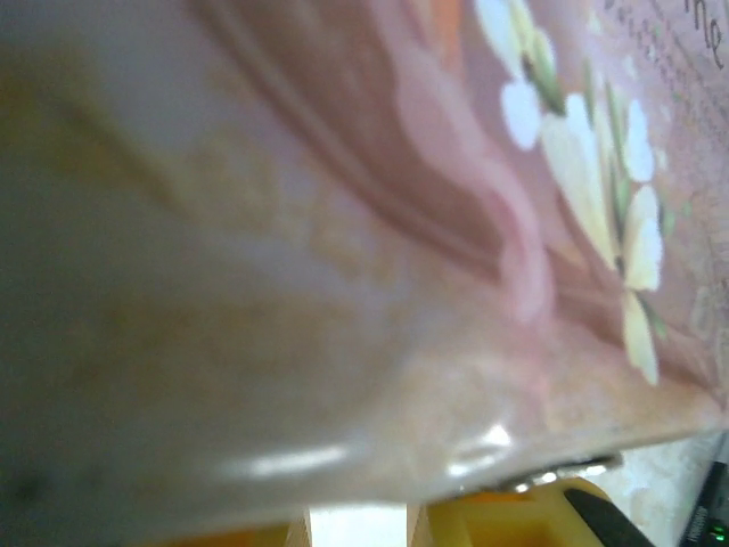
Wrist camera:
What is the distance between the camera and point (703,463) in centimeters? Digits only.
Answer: 39.4
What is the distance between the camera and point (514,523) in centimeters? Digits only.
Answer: 5.8
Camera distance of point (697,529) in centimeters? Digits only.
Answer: 36.5
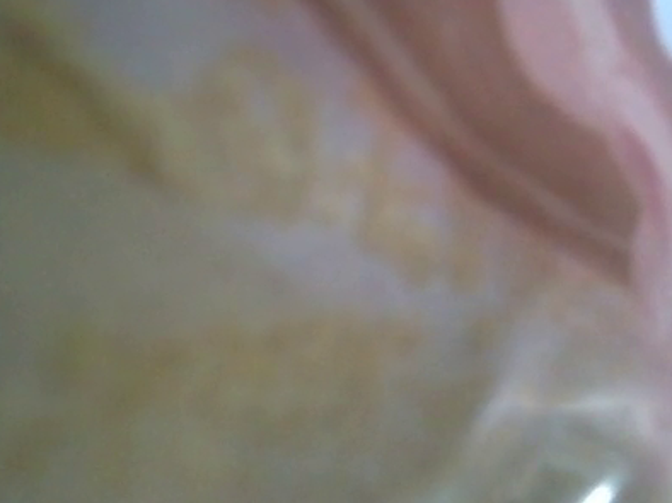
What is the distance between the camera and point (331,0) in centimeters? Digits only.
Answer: 10.5
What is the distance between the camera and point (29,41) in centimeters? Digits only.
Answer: 8.2
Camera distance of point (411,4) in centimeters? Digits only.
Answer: 11.5
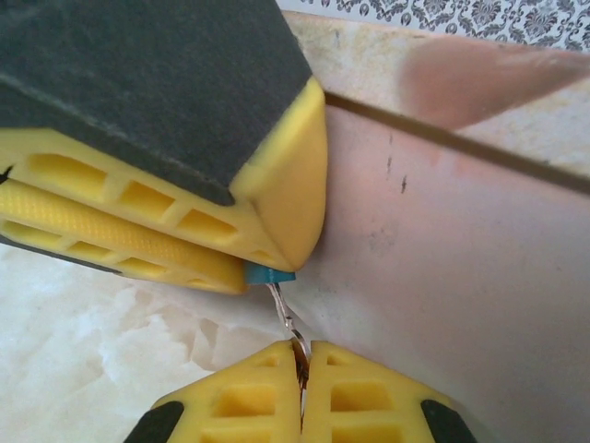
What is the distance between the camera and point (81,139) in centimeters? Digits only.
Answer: 4.4
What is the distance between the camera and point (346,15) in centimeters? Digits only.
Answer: 50.4
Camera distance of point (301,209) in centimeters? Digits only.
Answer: 7.5
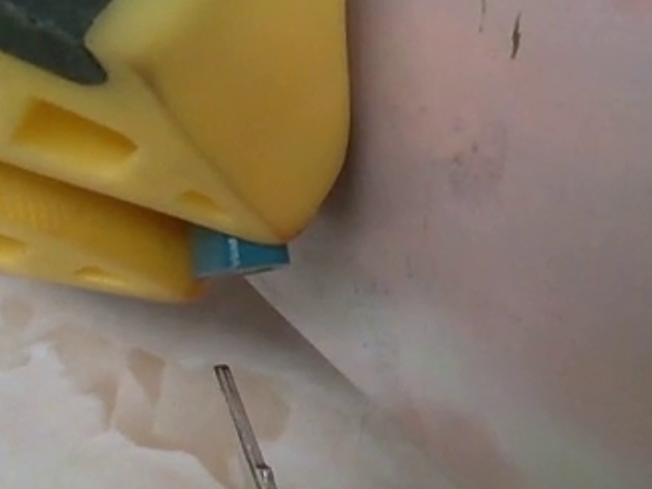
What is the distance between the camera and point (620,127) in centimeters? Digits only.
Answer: 6.5
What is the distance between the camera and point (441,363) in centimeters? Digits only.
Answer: 10.5
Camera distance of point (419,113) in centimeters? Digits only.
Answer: 8.9
